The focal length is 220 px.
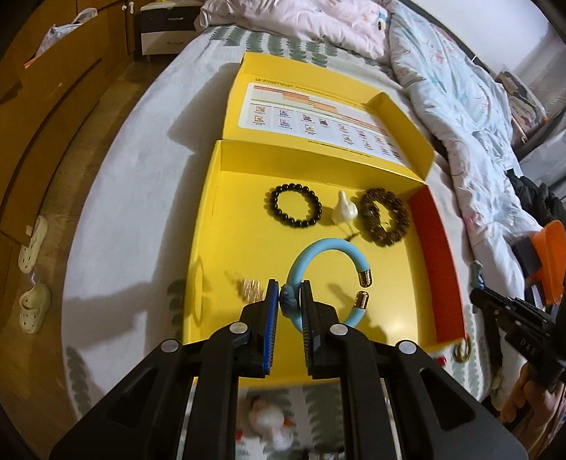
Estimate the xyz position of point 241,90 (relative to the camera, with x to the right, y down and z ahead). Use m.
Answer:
(-0.072, -0.241, 0.327)

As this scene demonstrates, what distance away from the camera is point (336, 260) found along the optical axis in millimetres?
266

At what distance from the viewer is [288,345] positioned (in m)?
0.21

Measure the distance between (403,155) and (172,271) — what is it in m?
0.40

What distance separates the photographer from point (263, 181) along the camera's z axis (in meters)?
0.29

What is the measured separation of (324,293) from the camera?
0.24 meters

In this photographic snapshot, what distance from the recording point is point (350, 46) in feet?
1.88

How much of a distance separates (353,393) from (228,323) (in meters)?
0.19

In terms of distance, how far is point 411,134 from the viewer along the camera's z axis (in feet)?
1.11

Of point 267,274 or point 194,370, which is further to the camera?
point 267,274

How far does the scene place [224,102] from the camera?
0.32m

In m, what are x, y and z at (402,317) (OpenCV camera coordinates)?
(0.160, 0.117, 0.252)

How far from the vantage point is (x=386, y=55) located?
24.21 inches

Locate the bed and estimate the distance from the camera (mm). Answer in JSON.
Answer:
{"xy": [133, 198], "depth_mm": 234}

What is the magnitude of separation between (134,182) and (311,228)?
0.792 ft

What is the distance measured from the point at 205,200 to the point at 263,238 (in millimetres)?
84

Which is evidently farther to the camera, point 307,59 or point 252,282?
point 307,59

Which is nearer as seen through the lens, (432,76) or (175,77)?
(175,77)

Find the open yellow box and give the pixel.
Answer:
(213,198)
